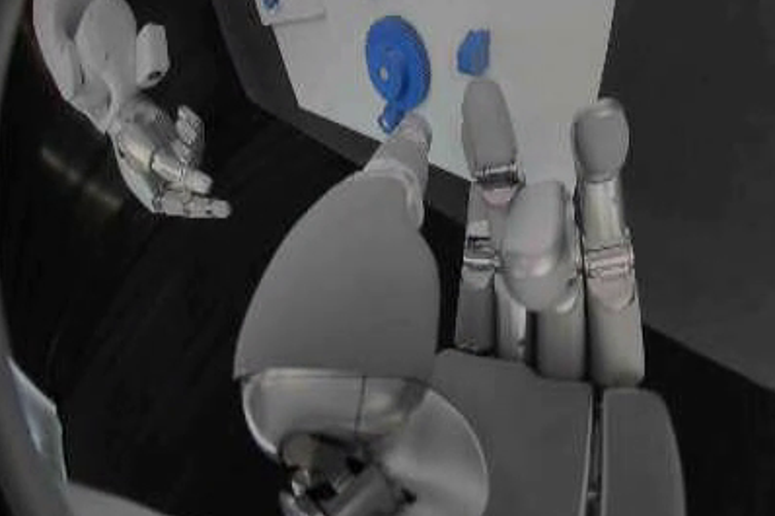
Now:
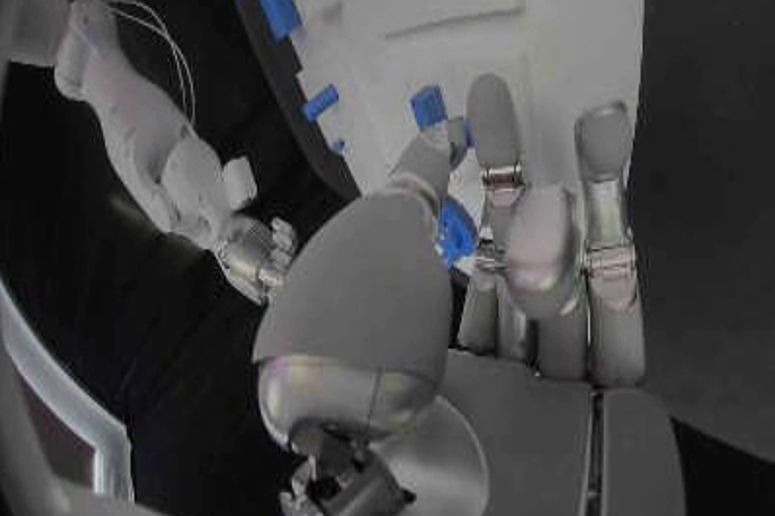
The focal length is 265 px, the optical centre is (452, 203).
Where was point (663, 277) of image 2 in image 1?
[682, 94]
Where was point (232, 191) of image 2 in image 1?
[142, 62]
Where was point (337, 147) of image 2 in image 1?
[268, 5]
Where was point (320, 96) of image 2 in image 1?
out of view
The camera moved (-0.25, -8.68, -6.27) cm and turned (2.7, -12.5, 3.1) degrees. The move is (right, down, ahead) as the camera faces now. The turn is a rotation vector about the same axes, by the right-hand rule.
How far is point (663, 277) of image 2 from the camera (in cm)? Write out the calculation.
In image 1: (682, 94)
Lens distortion: too large to triangulate
Depth by eye ≈ 13.8 cm
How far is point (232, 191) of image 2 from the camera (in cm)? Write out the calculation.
In image 1: (142, 62)
Lens distortion: too large to triangulate
Depth by eye ≈ 28.4 cm
